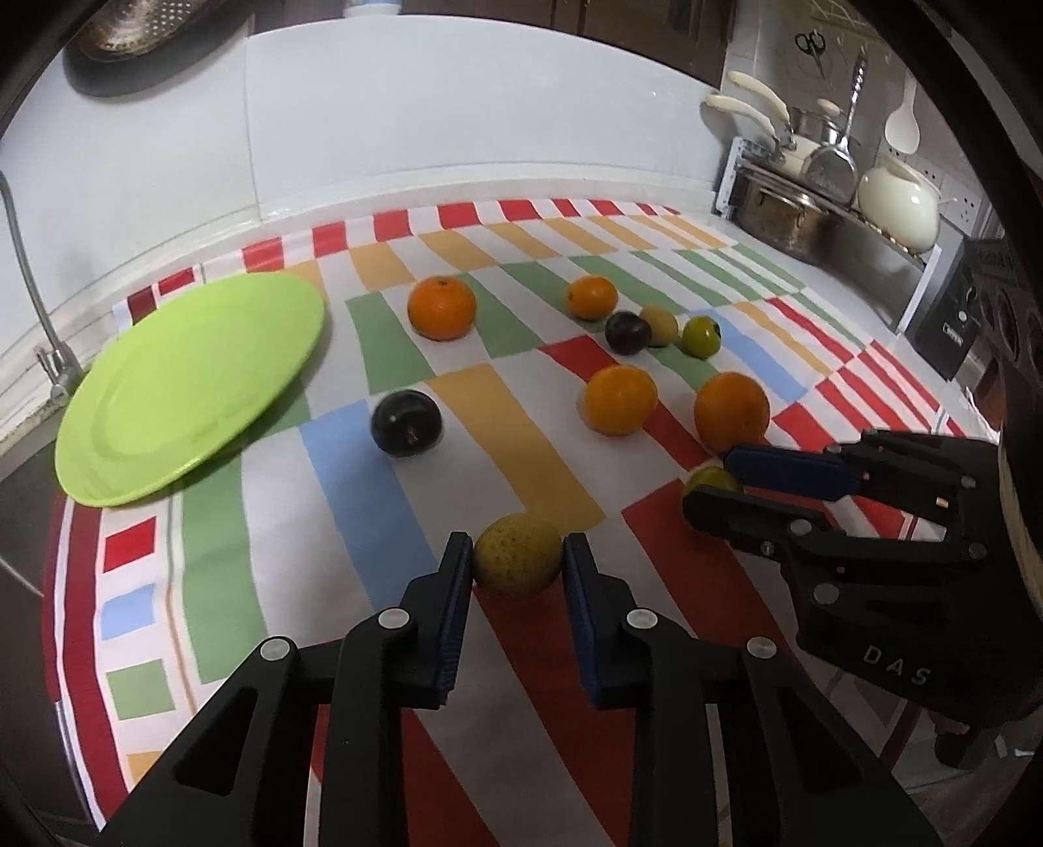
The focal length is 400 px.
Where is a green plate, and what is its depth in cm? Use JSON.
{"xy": [193, 374], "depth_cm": 19.1}
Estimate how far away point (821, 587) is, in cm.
7.2
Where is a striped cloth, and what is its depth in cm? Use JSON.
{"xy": [302, 530], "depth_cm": 14.1}
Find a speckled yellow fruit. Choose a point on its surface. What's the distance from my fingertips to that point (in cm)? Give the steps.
Where the fingertips would meet: at (516, 547), depth: about 13.1 cm
Speckled yellow fruit: at (519, 548), depth: about 11.0 cm
Ahead = object depth - fingertip depth = 11.0 - 13.1 = -2.1 cm
Right of the fingertips: about 0.1 cm
Down from the fingertips: about -0.5 cm
Straight-line distance = sqrt(ahead^2 + right^2 + down^2) = sqrt((-2.1)^2 + 0.1^2 + (-0.5)^2) = 2.2 cm
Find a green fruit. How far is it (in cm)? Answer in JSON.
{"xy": [701, 339], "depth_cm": 23.1}
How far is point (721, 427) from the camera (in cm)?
17.0
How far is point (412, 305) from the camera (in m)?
0.21
